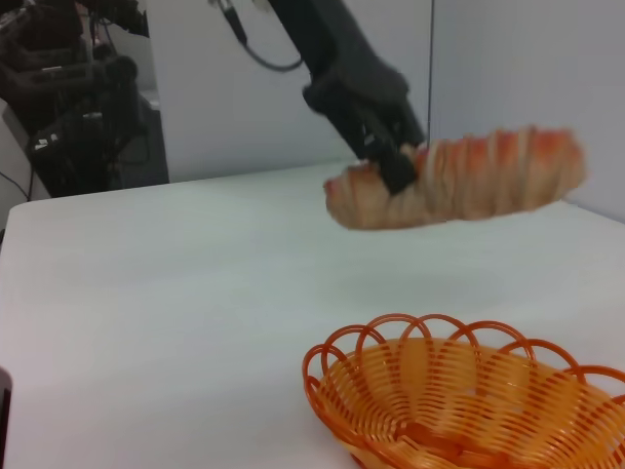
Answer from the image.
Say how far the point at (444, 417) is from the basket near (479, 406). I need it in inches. 0.8
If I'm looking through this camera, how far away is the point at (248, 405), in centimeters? 37.4
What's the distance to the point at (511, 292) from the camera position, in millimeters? 503
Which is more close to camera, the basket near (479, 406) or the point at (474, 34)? basket near (479, 406)
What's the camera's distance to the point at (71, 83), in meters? 1.333
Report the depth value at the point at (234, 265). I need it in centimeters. 59.3
